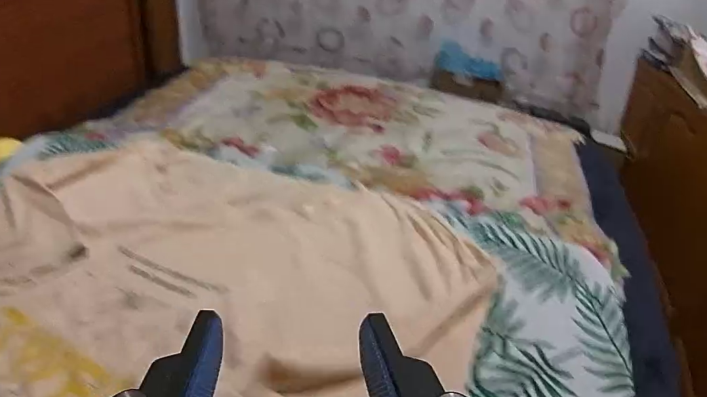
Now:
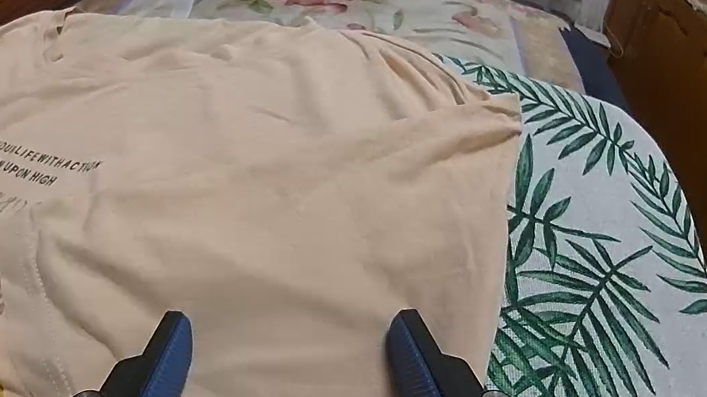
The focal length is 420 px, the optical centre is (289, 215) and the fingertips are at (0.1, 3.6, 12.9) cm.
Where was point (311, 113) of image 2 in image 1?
[362, 267]
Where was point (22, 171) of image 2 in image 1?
[166, 284]
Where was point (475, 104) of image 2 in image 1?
[470, 265]
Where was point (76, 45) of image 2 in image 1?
[186, 184]
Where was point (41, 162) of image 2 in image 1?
[180, 280]
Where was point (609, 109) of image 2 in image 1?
[572, 250]
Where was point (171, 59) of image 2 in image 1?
[267, 213]
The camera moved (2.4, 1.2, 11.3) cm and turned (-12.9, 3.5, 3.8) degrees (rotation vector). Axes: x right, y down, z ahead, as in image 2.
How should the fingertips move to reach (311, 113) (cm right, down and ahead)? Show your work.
Same point in image 1: (362, 267)
Lens distortion: too large to triangulate
Depth by eye ≈ 18.5 cm
Right of the camera = (x - centre x) · depth / focal length = (311 - 289) · 18.5 / 420 = 1.0 cm
Down from the camera = (y - centre y) · depth / focal length = (113 - 215) · 18.5 / 420 = -4.5 cm
From the fingertips = (right, down, depth) - fingertips = (1.0, -4.5, 18.5) - (0.1, 3.6, 12.9) = (0.9, -8.1, 5.6) cm
Is that point where the fingertips would close? no
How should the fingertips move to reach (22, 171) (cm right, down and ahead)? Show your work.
Same point in image 1: (166, 284)
Lens distortion: too large to triangulate
Depth by eye ≈ 16.8 cm
Right of the camera ≈ -12.6 cm
Down from the camera ≈ -2.1 cm
From the fingertips = (right, down, depth) - fingertips = (-12.6, -2.1, 16.8) - (0.1, 3.6, 12.9) = (-12.7, -5.7, 3.9) cm
Is that point where the fingertips would close? no
